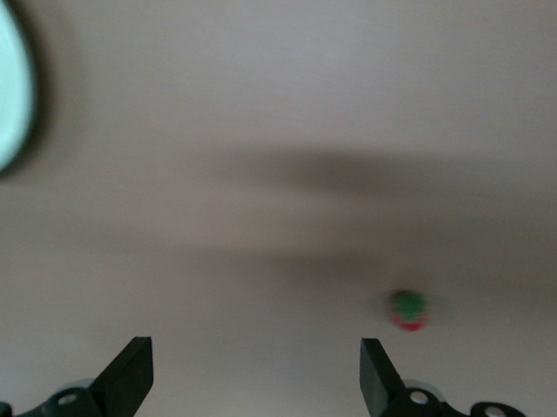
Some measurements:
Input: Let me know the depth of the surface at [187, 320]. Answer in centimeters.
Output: ~35.0 centimeters
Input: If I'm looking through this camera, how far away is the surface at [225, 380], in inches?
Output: ~14.5 inches
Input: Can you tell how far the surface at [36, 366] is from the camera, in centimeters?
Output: ~39.5 centimeters
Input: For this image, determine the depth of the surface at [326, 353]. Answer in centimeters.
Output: ~34.3 centimeters
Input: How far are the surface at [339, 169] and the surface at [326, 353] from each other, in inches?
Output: ~7.3 inches
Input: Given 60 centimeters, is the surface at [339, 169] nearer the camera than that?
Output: Yes
